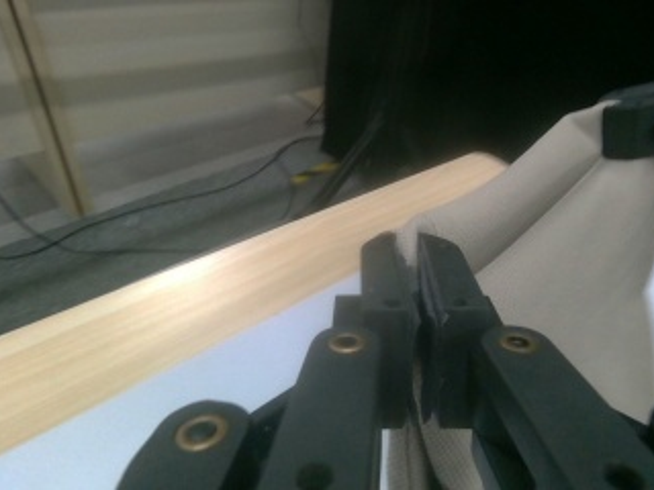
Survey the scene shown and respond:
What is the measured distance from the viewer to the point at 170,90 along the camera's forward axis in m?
1.380

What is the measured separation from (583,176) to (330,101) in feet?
4.662

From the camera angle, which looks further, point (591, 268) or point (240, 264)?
point (240, 264)

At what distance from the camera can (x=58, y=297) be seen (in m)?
1.175

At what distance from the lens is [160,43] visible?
1.283 metres

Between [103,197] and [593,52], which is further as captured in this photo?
[103,197]

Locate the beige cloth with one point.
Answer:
(563,266)

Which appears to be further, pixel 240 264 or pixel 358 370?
pixel 240 264

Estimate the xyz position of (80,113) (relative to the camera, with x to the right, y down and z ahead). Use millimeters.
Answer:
(-662, -356, 1252)

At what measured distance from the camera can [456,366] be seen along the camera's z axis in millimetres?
77

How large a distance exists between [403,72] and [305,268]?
106.9 centimetres

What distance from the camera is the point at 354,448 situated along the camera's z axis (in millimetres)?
51

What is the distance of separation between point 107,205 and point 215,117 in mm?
697

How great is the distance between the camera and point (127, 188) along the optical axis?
152.9 cm

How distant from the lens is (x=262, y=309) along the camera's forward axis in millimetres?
355

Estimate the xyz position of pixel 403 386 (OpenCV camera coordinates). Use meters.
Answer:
(0.014, 0.026, 0.080)

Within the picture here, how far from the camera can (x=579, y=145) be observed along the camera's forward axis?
169mm

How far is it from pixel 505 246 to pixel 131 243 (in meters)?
1.341
